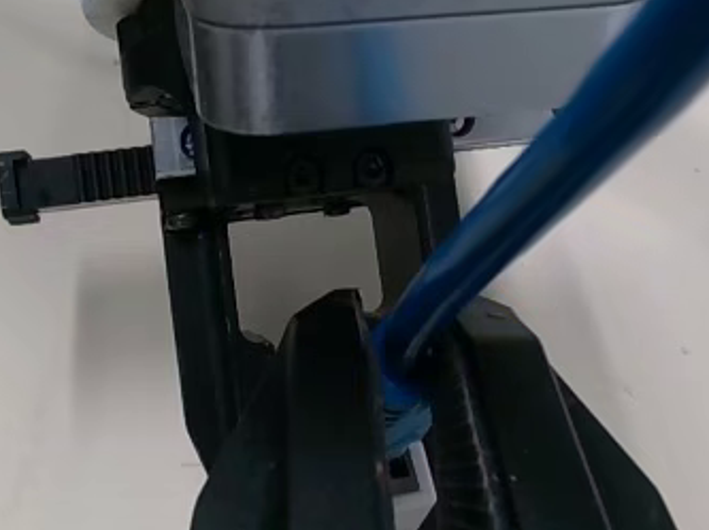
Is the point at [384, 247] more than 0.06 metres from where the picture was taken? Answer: yes
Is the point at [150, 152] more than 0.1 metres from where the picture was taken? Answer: yes
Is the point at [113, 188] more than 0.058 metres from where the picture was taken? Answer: yes
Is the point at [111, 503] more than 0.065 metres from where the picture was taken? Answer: yes
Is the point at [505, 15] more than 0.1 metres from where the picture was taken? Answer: no
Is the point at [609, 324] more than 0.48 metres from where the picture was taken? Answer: no
